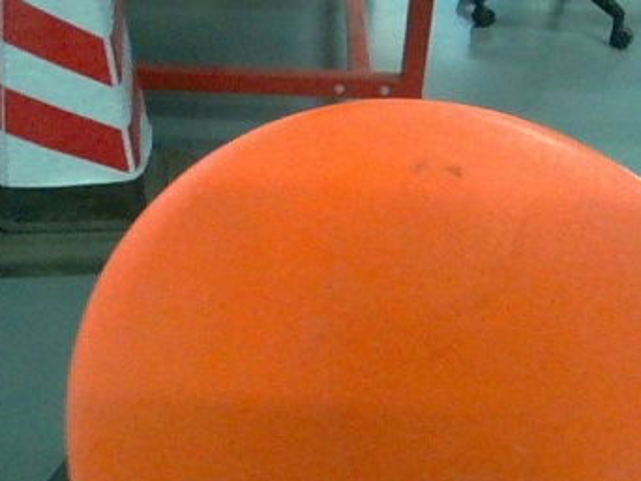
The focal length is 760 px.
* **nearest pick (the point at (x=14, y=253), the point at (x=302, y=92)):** the point at (x=14, y=253)
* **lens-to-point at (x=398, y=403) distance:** 7.1 cm
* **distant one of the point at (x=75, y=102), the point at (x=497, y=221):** the point at (x=75, y=102)
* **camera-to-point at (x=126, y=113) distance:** 106.8 cm
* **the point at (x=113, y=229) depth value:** 112.2 cm
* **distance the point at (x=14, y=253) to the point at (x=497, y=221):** 109.4 cm
